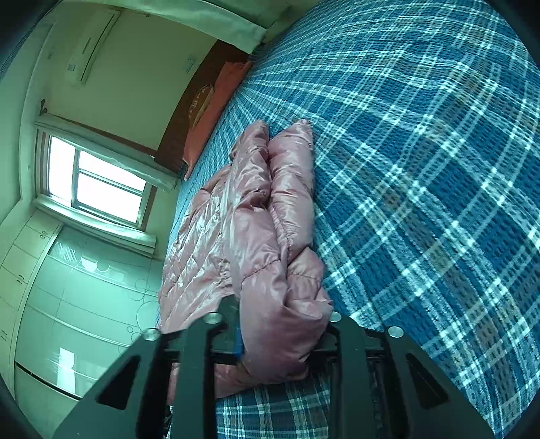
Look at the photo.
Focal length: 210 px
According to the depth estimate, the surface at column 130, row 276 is 2.36 m from the camera.
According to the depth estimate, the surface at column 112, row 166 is 1.97 m from the camera.
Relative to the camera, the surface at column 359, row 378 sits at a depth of 0.05 m.
